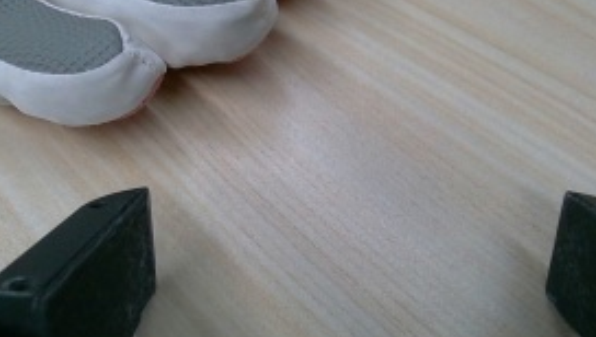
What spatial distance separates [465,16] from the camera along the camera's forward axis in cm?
14.0

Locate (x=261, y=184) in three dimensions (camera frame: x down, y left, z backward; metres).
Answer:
(0.004, 0.009, -0.113)

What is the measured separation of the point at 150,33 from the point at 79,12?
0.018m

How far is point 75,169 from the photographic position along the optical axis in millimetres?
116

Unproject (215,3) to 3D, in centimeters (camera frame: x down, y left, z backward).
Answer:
(-3.8, 1.9, -10.9)

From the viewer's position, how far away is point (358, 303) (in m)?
0.099

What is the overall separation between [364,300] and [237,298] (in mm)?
27

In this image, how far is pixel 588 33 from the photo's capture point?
0.136 metres

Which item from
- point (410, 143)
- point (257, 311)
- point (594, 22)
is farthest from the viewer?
point (594, 22)

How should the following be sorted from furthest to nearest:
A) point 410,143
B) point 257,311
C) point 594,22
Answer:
point 594,22 > point 410,143 > point 257,311

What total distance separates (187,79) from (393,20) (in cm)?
6.2

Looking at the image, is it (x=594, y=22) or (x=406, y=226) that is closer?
(x=406, y=226)

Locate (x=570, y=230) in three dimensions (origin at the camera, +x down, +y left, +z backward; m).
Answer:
(0.011, -0.047, -0.081)

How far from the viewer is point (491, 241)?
0.106m

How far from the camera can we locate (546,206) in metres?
0.110

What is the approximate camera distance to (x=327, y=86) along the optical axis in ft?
0.419

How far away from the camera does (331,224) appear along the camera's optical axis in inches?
4.26

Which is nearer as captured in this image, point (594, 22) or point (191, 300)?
point (191, 300)

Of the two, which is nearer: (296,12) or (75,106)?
(75,106)

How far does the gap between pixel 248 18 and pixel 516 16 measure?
82 mm

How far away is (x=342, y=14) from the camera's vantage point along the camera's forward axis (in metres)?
0.141

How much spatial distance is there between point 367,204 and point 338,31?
0.055m
